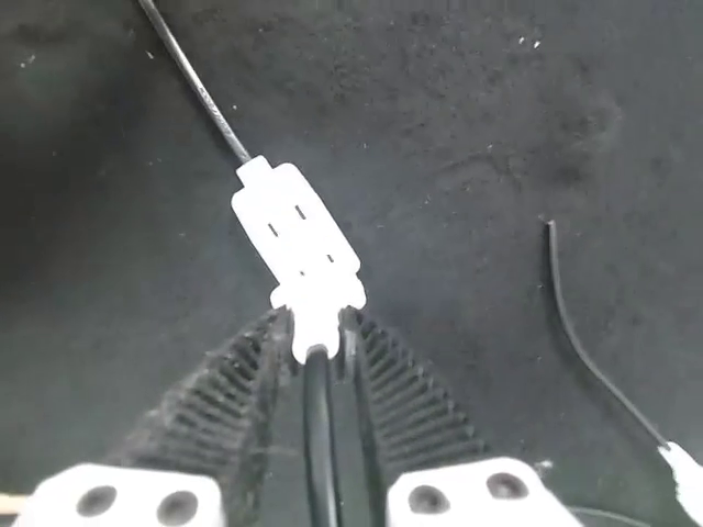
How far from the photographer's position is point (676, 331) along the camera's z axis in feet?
0.783

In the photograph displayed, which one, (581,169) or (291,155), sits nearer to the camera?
(291,155)

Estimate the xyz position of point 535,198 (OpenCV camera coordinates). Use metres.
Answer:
(0.083, -0.026, 0.217)

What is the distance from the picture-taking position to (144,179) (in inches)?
7.48

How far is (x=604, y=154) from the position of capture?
219 mm

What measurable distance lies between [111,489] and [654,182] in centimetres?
24.0

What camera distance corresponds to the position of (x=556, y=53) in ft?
0.686

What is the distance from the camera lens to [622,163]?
22.1 centimetres

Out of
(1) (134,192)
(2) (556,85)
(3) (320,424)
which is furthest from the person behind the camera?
(2) (556,85)

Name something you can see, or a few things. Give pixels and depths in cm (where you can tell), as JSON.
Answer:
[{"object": "white outlet socket", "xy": [294, 227]}, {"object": "white two-prong plug", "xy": [316, 312], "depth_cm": 13.4}]

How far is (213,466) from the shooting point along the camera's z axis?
81 mm

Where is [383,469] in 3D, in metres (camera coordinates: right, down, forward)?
(0.006, 0.034, 0.081)

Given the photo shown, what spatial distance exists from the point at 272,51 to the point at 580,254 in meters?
0.157

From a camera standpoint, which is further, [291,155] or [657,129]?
[657,129]

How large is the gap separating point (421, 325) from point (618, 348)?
0.098 m

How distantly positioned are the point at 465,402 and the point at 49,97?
0.681ft

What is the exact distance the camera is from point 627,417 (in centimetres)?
24.1

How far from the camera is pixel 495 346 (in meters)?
0.224
